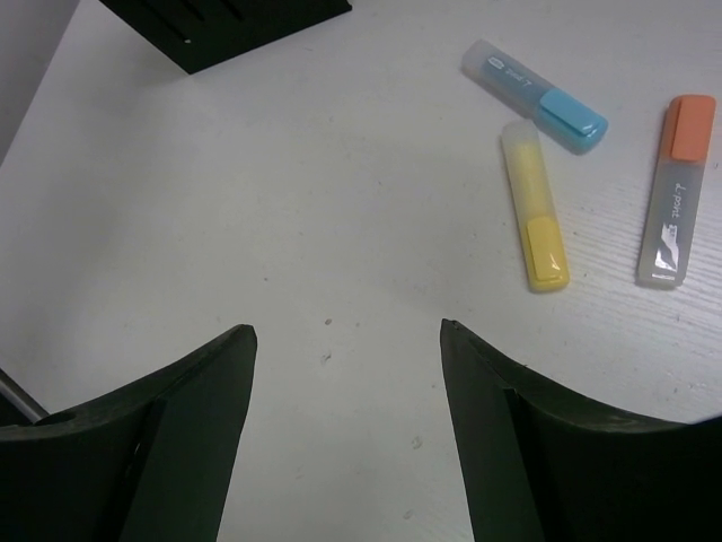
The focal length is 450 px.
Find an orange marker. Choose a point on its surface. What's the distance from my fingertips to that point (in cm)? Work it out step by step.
Where the fingertips would meet: at (347, 332), depth ≈ 14.9 cm
Orange marker: at (676, 192), depth ≈ 25.8 cm
Forward = object depth - fingertip depth = 25.8 - 14.9 = 10.9 cm
Right of the fingertips ≈ 18.8 cm
Down from the fingertips ≈ -6.7 cm
Total distance = √(forward² + right² + down²) = √(10.9² + 18.8² + (-6.7)²) = 22.7 cm
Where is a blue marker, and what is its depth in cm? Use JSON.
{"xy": [536, 95], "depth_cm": 30.0}
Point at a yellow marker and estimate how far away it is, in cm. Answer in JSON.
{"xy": [533, 208], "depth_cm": 28.7}
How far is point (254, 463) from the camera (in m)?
0.341
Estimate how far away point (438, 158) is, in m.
0.334
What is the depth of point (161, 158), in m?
0.452
